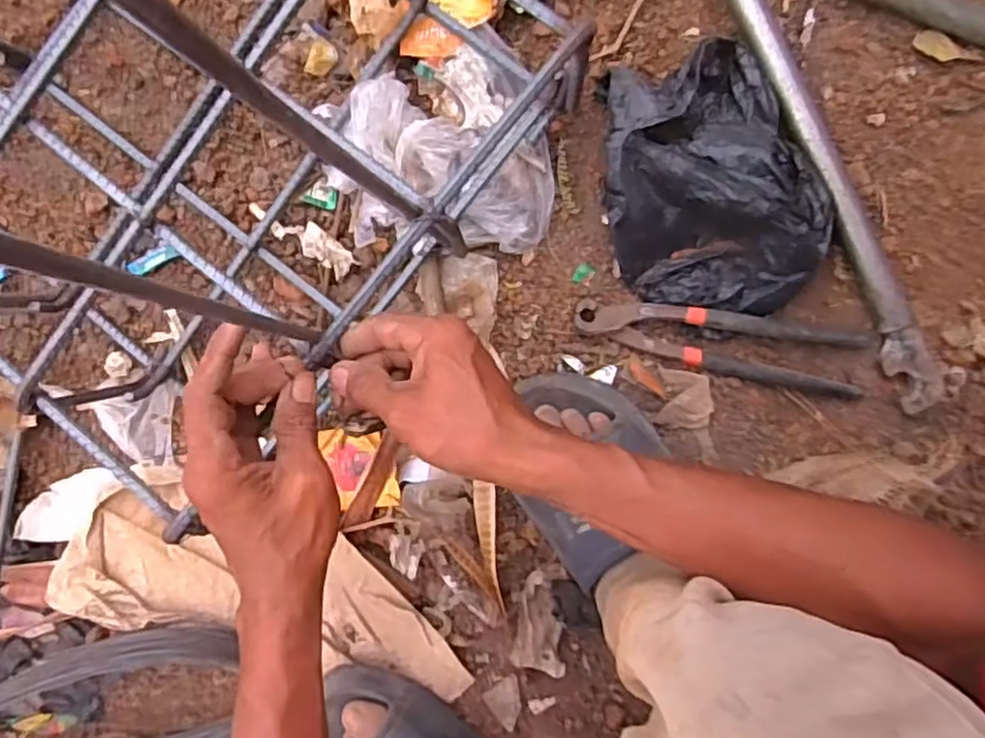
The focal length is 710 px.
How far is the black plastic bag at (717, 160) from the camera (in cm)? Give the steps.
Endpoints: (719, 37), (717, 310)
Physical size ≈ 20.5 cm
Size in pixels = √((719 - 717)² + (310 - 37)²) = 273 px
Distance = focal length · physical size / size in pixels = 710 · 20.5 / 273 = 53.3 cm
